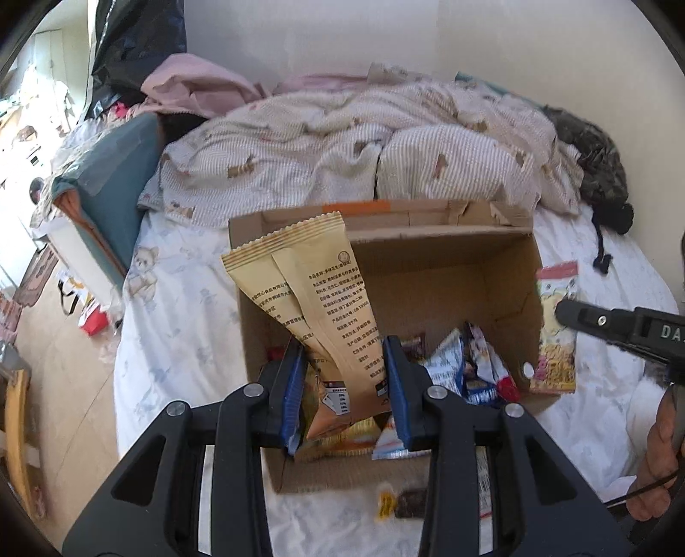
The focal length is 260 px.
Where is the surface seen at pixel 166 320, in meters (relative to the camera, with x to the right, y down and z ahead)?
(-0.253, 0.065, 0.310)

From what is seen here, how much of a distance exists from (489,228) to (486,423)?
0.627 ft

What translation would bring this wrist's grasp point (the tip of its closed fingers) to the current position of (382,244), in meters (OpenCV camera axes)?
(0.030, -0.058, 0.073)

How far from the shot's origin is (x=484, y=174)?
0.375 metres

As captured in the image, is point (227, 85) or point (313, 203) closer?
point (313, 203)

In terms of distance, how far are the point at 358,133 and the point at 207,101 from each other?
1.955ft

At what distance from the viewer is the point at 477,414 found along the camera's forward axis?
68 millimetres

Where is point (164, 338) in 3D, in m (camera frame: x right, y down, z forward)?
(-0.244, 0.086, 0.291)

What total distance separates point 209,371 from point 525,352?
1.212 feet

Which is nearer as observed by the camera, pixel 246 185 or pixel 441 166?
pixel 441 166

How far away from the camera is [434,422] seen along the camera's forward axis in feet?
0.219

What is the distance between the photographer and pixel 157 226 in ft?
1.396

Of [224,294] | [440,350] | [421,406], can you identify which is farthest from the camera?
[224,294]

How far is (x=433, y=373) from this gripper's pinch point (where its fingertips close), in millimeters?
103

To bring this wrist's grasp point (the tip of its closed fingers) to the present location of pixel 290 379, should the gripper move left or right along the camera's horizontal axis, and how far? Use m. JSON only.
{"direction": "left", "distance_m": 0.018}

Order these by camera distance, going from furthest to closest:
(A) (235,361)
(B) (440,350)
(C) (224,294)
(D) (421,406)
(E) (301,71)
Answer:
1. (E) (301,71)
2. (C) (224,294)
3. (A) (235,361)
4. (B) (440,350)
5. (D) (421,406)

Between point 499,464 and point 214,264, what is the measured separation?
424mm

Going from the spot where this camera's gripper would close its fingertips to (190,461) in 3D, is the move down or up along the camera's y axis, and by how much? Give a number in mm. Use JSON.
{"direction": "down", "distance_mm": 18}

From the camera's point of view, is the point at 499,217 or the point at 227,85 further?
the point at 227,85

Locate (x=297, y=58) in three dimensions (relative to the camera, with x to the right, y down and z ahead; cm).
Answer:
(-25.1, -116.8, 105.6)

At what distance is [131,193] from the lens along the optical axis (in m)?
0.402

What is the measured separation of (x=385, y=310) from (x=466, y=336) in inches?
3.93

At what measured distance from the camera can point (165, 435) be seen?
5.0 cm

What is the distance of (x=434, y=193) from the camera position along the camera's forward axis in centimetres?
40.9

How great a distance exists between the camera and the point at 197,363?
0.904 ft

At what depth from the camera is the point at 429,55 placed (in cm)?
116.1

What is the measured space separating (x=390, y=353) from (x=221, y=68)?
1.040m
